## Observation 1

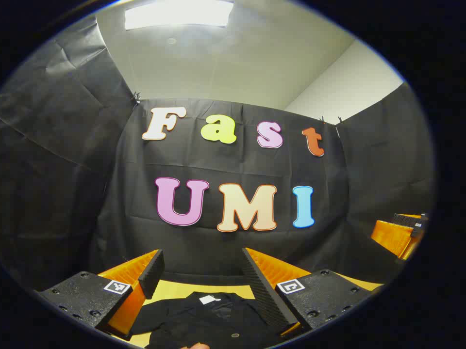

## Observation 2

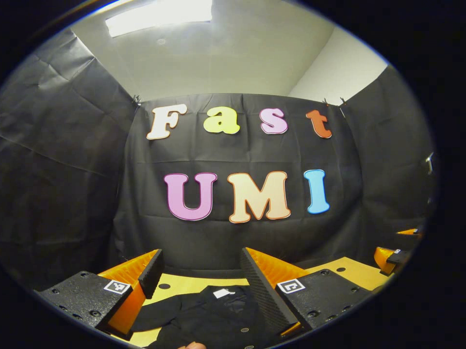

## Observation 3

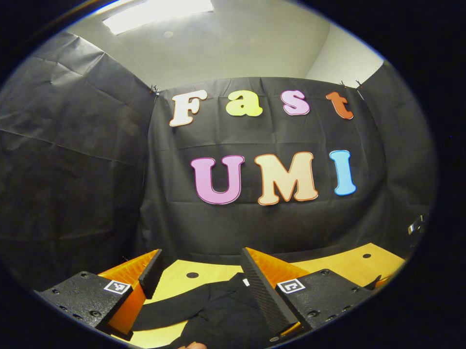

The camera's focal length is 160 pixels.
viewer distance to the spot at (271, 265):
10.2 cm
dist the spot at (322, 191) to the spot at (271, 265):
79.2 cm
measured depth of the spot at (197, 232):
80.3 cm
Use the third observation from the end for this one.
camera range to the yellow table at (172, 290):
42.7 cm
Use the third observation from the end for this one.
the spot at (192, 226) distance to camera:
73.6 cm
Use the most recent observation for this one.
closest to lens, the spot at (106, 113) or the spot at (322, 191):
The spot at (106, 113)
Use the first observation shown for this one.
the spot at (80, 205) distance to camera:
46.0 cm
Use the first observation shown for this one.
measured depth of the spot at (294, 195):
86.9 cm
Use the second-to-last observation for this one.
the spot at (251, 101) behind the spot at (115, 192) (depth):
21.7 cm
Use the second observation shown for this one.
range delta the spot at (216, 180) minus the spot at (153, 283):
73.7 cm
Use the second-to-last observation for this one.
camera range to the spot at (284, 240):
75.4 cm
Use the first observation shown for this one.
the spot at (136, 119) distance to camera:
92.0 cm
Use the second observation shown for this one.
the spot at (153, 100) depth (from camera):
103.9 cm
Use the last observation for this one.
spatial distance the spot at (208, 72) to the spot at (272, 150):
178.0 cm
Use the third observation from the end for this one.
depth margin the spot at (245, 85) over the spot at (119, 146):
117.0 cm
